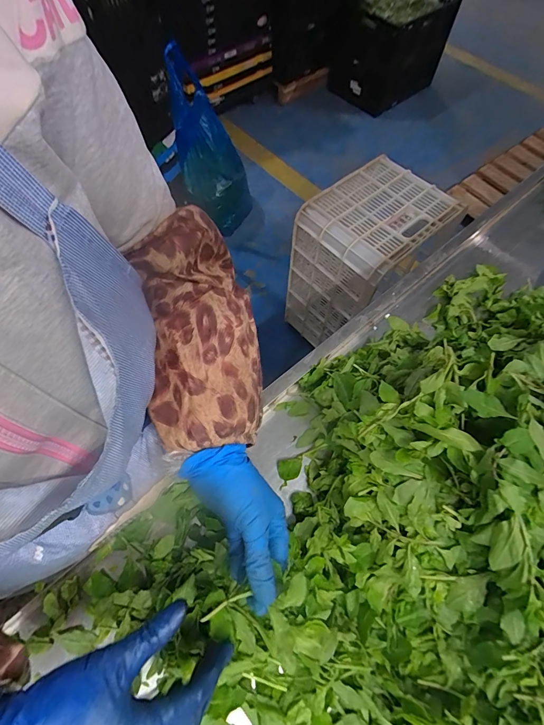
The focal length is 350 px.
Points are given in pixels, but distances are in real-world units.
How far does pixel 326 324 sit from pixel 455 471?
3.114 feet

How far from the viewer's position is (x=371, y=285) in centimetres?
90.4

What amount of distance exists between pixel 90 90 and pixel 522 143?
7.365 ft

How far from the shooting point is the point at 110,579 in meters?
0.36

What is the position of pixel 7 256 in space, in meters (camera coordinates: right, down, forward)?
(-0.111, -0.045, 0.146)

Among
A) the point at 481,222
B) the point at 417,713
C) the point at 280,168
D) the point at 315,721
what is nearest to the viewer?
the point at 417,713

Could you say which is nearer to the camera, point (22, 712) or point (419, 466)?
point (22, 712)

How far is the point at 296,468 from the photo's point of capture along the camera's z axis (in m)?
0.41

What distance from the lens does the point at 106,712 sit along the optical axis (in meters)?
0.21

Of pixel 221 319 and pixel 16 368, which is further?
pixel 221 319

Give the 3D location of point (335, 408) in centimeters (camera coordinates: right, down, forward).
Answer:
(7.6, 5.5, 41.6)

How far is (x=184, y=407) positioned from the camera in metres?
0.28

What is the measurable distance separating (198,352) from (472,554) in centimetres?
29.7

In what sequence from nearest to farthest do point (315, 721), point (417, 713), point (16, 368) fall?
1. point (16, 368)
2. point (417, 713)
3. point (315, 721)

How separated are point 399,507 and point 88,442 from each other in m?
0.27

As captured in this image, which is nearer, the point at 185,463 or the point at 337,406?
the point at 185,463

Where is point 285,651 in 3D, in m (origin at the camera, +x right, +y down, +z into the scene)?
(0.009, 0.203, 0.244)

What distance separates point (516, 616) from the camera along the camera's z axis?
26.8 centimetres

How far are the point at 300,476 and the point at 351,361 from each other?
0.15m

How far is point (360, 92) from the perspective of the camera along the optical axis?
1.88 m

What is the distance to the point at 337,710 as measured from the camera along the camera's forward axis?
32.1cm

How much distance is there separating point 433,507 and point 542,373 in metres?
0.17

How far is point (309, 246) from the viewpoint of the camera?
101.4 centimetres
